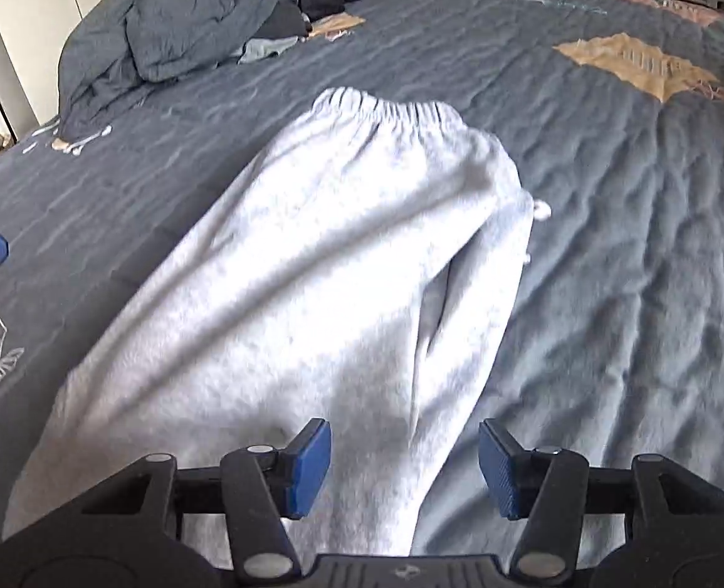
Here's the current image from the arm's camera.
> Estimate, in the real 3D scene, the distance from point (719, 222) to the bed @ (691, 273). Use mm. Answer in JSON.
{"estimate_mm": 68}
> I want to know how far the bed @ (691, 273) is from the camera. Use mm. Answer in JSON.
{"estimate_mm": 232}
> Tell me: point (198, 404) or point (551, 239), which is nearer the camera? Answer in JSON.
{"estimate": "point (198, 404)"}
